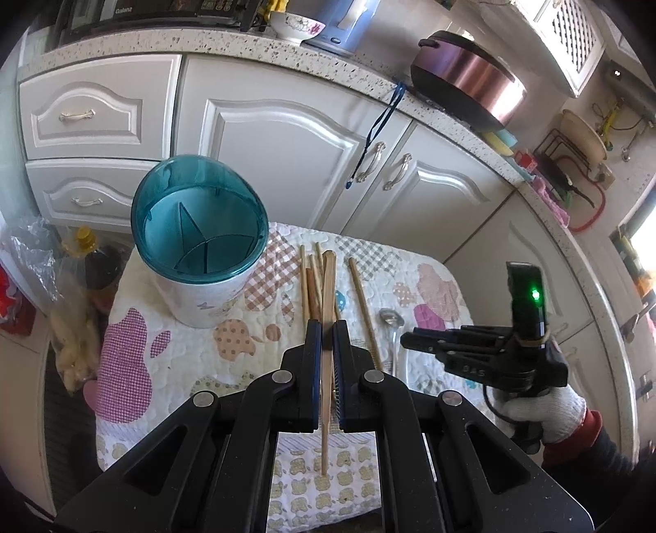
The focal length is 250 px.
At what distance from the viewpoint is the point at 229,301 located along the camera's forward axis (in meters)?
0.220

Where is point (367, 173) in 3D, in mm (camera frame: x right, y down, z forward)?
(92, -205, 517)

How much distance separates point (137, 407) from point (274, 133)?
47.6cm

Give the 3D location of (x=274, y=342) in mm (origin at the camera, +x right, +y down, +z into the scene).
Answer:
(-58, 86, 281)

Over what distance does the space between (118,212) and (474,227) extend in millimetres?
1027

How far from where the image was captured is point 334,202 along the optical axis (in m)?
0.590

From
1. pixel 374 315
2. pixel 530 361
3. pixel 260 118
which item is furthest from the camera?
pixel 260 118

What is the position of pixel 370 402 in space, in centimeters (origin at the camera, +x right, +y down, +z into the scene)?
(1.5, 4.2, 7.1)

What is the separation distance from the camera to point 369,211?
62.8cm

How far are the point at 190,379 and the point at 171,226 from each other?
6.10 inches

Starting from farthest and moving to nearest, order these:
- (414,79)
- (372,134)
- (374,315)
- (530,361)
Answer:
(414,79) → (372,134) → (374,315) → (530,361)

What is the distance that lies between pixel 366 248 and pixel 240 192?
0.267 metres

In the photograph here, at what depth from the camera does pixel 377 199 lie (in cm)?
59.8

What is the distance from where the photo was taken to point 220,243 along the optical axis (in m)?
0.219

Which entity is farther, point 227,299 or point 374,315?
point 374,315

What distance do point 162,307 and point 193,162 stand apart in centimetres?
16.5

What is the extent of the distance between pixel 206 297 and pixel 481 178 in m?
0.693

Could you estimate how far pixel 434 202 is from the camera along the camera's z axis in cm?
62.2

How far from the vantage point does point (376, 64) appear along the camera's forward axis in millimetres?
653

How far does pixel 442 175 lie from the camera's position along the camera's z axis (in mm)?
550

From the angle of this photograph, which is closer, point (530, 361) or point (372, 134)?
point (530, 361)

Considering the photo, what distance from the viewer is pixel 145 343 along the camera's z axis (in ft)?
0.703
